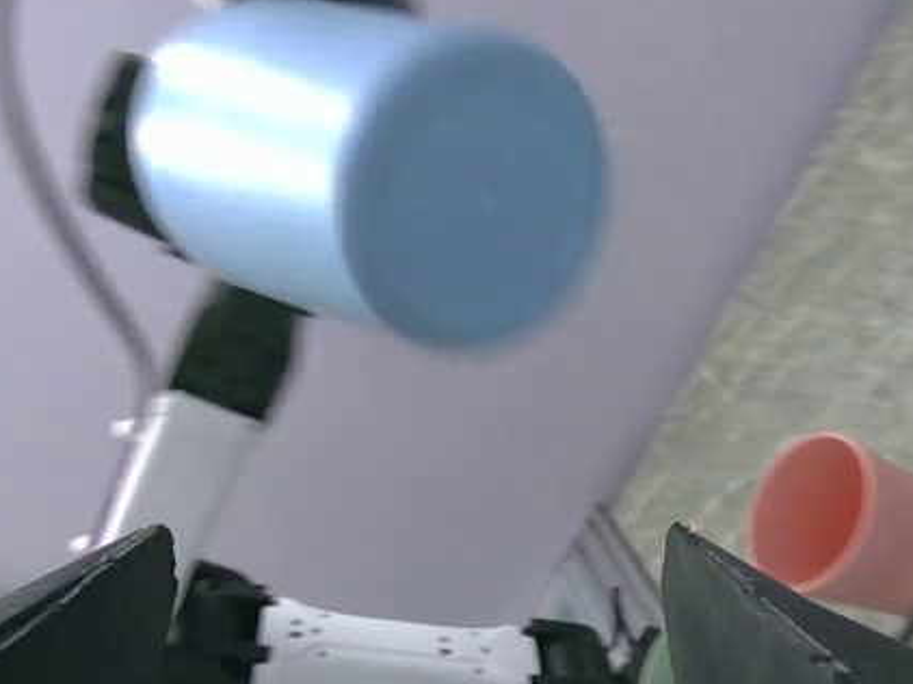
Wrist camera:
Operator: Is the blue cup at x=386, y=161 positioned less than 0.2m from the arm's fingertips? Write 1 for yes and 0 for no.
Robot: 1
